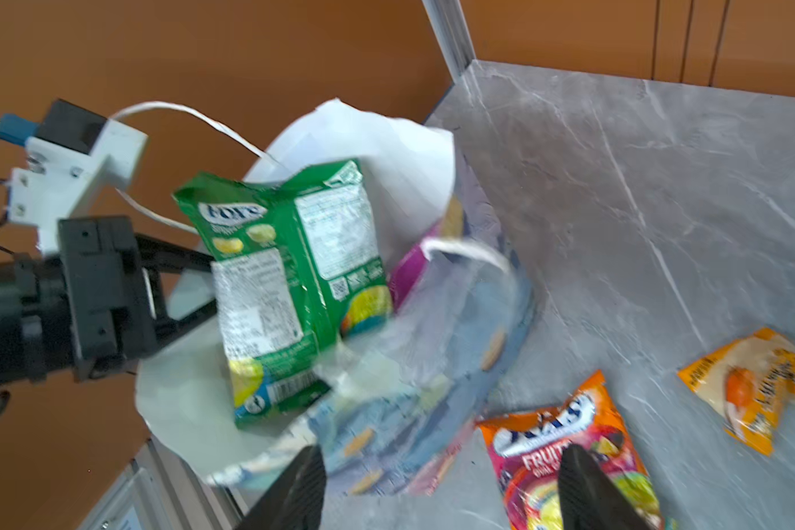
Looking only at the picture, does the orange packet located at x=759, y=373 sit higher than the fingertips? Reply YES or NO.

YES.

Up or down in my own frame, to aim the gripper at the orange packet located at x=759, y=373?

The gripper should go down.

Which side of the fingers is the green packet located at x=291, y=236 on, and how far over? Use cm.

I'd say 9.5 cm left.

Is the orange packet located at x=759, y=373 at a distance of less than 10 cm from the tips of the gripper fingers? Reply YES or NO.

NO

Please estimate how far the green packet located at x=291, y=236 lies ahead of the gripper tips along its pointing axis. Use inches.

6.0 in from the fingertips.

